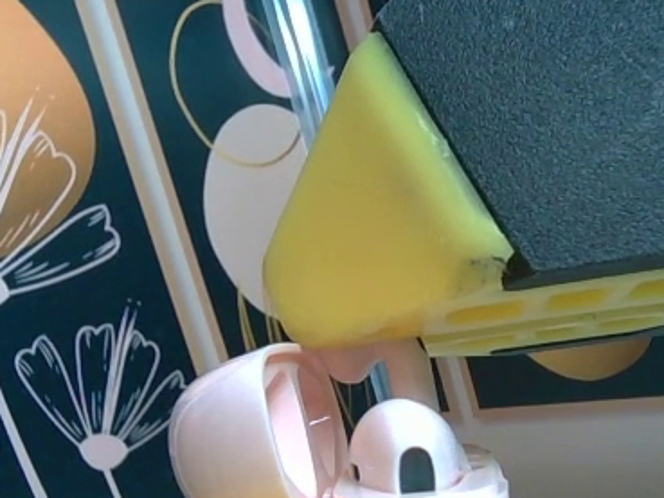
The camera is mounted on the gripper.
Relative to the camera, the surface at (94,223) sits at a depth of 652 millimetres.
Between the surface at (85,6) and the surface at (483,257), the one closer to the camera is the surface at (483,257).
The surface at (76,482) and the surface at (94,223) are 220 millimetres apart.
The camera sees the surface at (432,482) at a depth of 70 millimetres.
